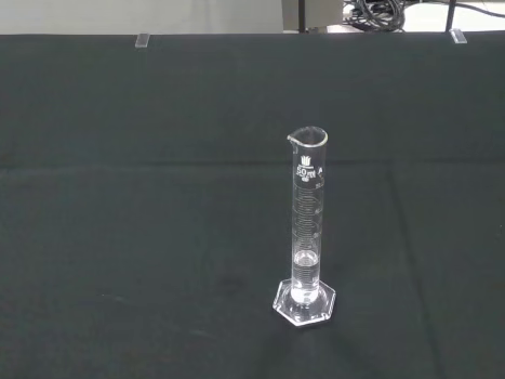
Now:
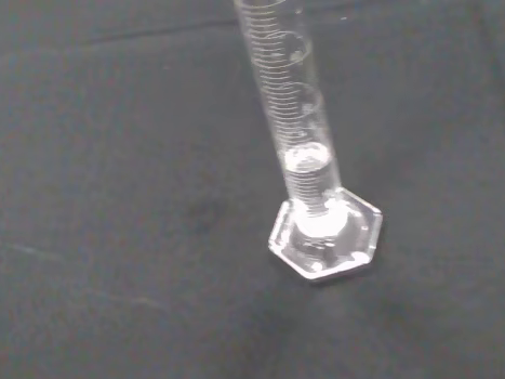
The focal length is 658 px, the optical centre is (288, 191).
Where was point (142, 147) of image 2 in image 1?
[186, 237]
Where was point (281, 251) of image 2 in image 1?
[279, 309]
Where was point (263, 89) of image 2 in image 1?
[296, 223]
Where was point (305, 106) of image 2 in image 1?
[314, 234]
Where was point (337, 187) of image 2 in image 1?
[318, 276]
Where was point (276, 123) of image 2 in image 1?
[296, 239]
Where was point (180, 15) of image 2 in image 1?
[202, 150]
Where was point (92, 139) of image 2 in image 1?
[151, 228]
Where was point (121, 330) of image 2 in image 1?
[185, 346]
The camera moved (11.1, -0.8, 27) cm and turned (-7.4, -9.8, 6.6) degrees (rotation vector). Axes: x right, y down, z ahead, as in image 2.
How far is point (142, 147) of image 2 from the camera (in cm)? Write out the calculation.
Match in image 1: (186, 237)
Lens distortion: small
With the camera's turn undone = (186, 237) rotated by (7.4, 9.8, -6.6) degrees = (300, 157)
Parallax in x = 300 - 142 = 158 px
Pixels from centre = 300 - 288 = 12 px
Depth = (focal length * move right - pixels from centre * move ahead) / parallax = (658 * 11.1 - 12 * 27) / 158 = (7303.8 - 324) / 158 = 6979.8 / 158 = 44.2 cm
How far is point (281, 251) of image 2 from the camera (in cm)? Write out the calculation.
Match in image 1: (279, 309)
Lens distortion: small
With the camera's turn undone = (279, 309) rotated by (7.4, 9.8, -6.6) degrees = (400, 218)
Parallax in x = 400 - 281 = 119 px
Pixels from centre = 400 - 288 = 112 px
Depth = (focal length * move right - pixels from centre * move ahead) / parallax = (658 * 11.1 - 112 * 27) / 119 = (7303.8 - 3024) / 119 = 4279.8 / 119 = 36.0 cm
